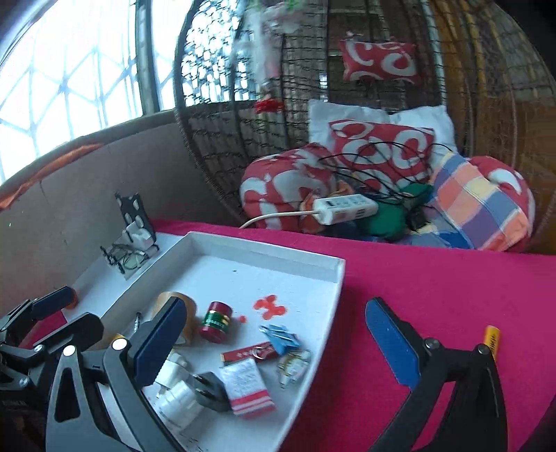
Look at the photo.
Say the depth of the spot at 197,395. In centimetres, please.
12.8 centimetres.
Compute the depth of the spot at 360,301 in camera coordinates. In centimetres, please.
23.9 centimetres.
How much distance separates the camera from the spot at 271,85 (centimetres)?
47.3 centimetres.
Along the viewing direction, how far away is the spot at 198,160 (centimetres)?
41.1 centimetres.
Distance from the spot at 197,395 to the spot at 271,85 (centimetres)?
63.2 centimetres.
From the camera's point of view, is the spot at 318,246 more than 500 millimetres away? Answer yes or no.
No.
